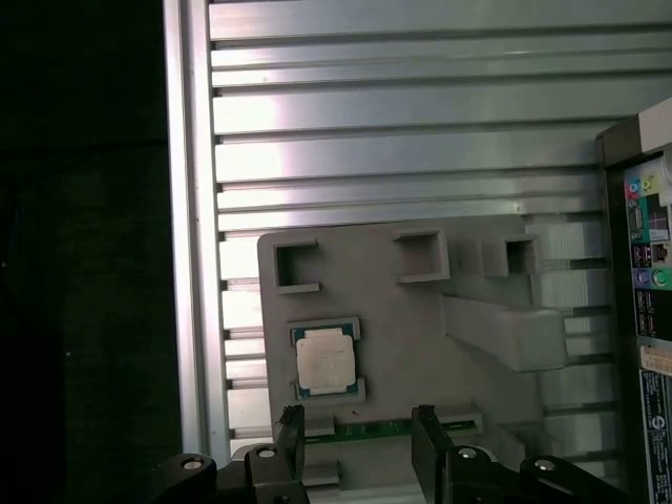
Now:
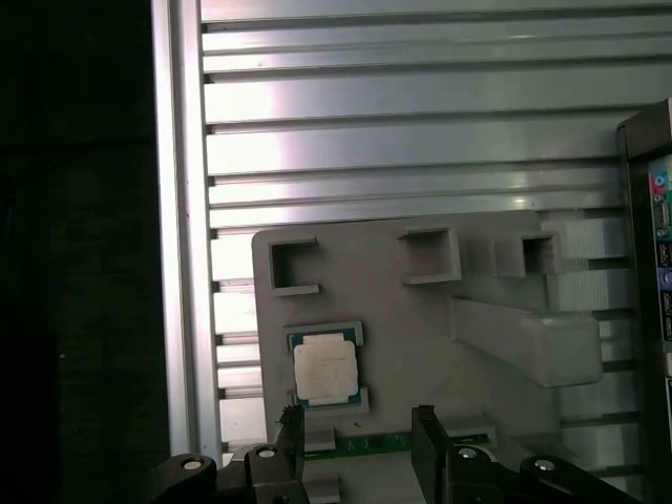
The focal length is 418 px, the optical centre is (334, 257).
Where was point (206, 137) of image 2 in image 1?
[215, 146]
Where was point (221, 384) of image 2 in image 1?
[228, 376]
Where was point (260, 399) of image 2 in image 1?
[265, 389]
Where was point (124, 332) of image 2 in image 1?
[128, 330]
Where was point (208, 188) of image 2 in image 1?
[216, 194]
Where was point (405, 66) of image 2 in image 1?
[400, 81]
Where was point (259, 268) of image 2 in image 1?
[264, 268]
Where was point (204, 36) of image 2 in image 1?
[213, 53]
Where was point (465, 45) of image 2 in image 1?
[455, 61]
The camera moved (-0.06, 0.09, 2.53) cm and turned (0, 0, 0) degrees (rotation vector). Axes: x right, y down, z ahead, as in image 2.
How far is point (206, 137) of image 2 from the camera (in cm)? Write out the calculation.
In image 1: (215, 146)
Lens distortion: small
Corrected for the turn = (215, 146) rotated by (0, 0, 0) degrees = (215, 146)
Shift in x = 215 - 206 = 9 px, too small to triangulate
Depth by eye ~ 31.7 cm
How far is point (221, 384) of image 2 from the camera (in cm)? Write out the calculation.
In image 1: (228, 376)
Lens distortion: small
Corrected for the turn = (228, 376) rotated by (0, 0, 0) degrees = (228, 376)
Shift in y = 376 - 384 = -8 px, too small to triangulate
Depth by eye ~ 31.0 cm
